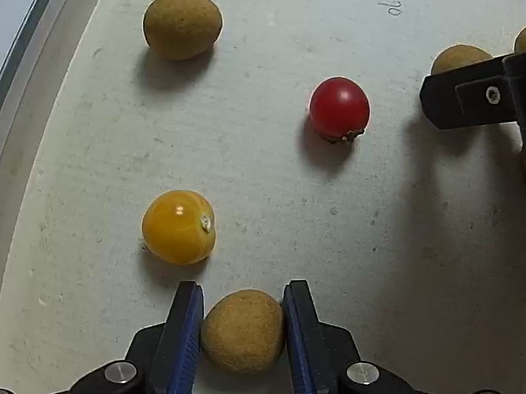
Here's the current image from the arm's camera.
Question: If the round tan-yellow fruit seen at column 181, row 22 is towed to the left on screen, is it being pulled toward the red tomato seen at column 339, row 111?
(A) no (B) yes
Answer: A

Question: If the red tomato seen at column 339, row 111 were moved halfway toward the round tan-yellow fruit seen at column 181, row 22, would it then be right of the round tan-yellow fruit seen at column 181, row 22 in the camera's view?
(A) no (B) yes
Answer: B

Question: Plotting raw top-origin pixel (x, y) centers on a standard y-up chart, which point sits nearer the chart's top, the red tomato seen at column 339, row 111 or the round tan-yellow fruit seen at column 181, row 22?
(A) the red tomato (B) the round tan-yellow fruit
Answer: A

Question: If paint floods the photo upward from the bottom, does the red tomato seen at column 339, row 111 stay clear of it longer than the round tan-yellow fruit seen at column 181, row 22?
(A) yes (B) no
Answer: B

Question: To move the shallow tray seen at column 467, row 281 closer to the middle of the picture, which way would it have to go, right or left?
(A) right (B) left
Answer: B

